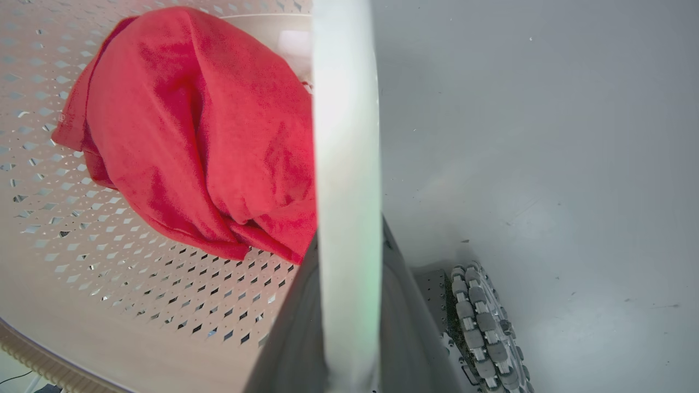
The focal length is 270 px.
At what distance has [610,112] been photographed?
1.131 ft

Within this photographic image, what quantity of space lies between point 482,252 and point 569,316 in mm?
187

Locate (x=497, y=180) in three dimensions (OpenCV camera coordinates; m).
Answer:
(0.233, -0.019, 0.412)

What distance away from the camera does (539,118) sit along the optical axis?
14.61 inches

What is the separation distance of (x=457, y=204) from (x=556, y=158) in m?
0.152

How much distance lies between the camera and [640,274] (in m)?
0.392

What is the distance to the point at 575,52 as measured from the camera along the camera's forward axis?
0.337m

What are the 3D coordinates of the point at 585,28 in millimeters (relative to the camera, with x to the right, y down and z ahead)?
(306, -211, 327)

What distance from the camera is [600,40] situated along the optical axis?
32.6 cm

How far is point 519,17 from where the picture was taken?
0.344 metres

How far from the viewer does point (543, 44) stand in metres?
0.346

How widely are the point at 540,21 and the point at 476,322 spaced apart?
0.397 m

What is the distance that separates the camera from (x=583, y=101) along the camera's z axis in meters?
0.350

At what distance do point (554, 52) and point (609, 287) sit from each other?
0.378 metres

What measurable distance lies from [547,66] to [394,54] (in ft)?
0.675

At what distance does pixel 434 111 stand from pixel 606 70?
22.1 cm

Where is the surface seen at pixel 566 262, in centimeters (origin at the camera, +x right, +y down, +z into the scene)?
(35.7, 11.3, 42.5)

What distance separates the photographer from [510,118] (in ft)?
1.253
